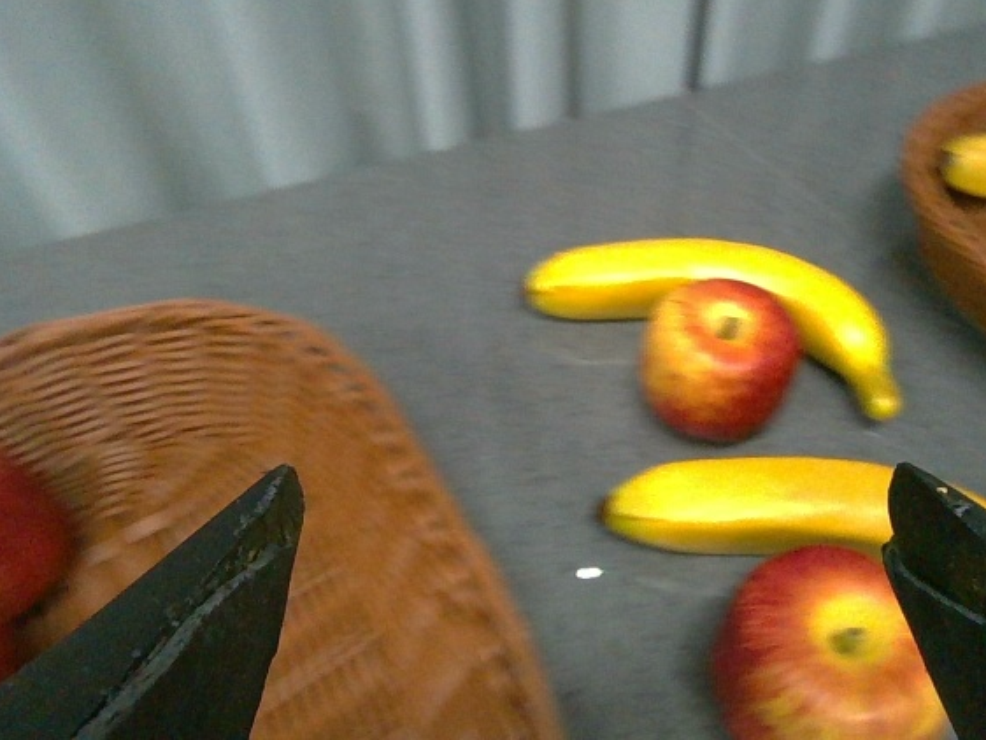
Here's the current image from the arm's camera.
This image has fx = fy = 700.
Would the centre of the photo get closer to the banana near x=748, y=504 if the banana were nudged slightly leftward?
A: yes
B: no
=> A
To make more packing room between the gripper and the banana, which direction should the banana be pushed, as seen from the camera, right or left?
A: right
B: left
=> A
